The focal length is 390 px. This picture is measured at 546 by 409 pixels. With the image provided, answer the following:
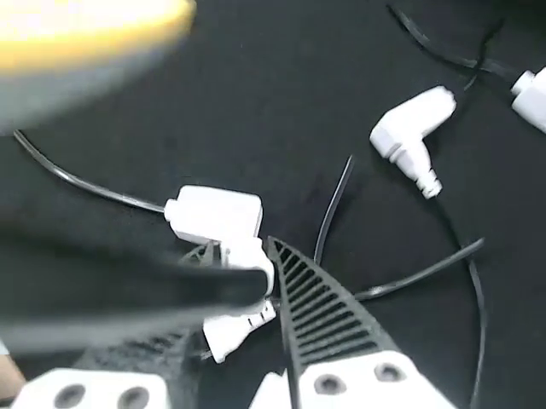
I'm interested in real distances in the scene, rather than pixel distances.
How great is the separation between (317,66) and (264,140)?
0.080 metres

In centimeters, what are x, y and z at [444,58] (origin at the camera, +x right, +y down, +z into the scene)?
(14.0, -11.2, 30.9)

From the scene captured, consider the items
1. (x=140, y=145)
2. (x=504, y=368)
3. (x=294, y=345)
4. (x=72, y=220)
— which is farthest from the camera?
(x=140, y=145)

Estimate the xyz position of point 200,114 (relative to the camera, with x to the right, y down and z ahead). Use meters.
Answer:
(-0.048, -0.061, 0.278)

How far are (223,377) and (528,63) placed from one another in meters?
0.327

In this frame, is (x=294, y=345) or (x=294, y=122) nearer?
(x=294, y=345)

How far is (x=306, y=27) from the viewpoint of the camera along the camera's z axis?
0.319 m

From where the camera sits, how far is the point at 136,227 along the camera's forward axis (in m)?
0.241

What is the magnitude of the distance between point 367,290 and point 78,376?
0.594 ft

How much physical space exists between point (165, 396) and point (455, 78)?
0.311 m

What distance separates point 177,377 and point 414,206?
0.210 metres

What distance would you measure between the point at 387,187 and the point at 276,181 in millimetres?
74

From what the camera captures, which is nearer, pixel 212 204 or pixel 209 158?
pixel 212 204

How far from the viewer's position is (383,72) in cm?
30.1

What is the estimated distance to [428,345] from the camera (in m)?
0.216

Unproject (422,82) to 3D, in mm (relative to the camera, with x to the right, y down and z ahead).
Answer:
(118, -90, 298)

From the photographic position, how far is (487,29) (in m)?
0.326

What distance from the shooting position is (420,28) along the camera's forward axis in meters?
0.323

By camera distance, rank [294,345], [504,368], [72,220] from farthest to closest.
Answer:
[72,220], [504,368], [294,345]

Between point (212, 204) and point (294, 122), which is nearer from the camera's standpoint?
point (212, 204)

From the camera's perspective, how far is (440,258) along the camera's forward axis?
0.782 ft

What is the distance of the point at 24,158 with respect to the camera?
0.260 meters

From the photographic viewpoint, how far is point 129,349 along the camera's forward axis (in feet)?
0.276
